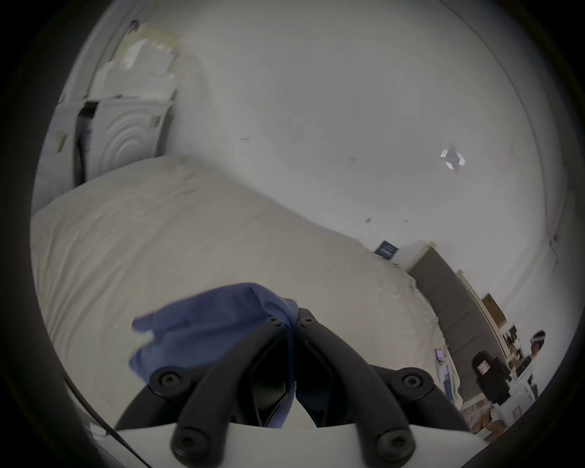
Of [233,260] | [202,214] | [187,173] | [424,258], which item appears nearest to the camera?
[233,260]

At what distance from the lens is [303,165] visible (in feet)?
3.296

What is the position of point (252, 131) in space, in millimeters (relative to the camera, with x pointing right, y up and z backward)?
(-249, 634, -921)

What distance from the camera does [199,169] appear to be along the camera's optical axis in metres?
0.898

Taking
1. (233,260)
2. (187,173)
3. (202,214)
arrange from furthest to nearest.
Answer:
(187,173), (202,214), (233,260)

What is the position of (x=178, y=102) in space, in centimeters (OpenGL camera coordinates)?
(-82.1, 94.3, -80.7)

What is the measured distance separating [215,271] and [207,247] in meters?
0.095

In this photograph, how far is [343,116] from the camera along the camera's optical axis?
0.835m

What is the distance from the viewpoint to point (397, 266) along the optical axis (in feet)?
4.007

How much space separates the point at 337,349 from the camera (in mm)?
63

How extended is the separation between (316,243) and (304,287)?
34.5 centimetres

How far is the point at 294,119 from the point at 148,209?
0.884 m

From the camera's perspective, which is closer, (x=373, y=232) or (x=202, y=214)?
(x=202, y=214)

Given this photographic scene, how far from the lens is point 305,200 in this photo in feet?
3.645

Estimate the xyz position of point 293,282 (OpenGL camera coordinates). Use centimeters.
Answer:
(0.2, -16.3, -56.6)

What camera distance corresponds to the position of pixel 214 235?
0.552m

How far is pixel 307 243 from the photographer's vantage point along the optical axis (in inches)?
32.80

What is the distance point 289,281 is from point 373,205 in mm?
847

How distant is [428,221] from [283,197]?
1.135 m

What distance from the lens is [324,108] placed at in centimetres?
82.4

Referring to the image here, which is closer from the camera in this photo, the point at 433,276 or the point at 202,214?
the point at 202,214

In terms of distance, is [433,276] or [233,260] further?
[433,276]

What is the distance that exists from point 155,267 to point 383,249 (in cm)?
139.3
